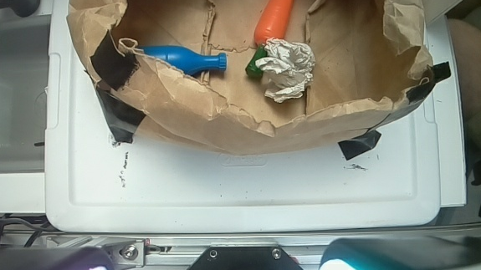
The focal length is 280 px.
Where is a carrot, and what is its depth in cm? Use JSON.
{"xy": [278, 7], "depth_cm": 26.5}
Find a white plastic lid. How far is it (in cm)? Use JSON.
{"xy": [237, 184], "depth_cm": 28.0}
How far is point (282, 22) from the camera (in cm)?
26.7
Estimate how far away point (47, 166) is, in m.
0.285
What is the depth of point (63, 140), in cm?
28.5
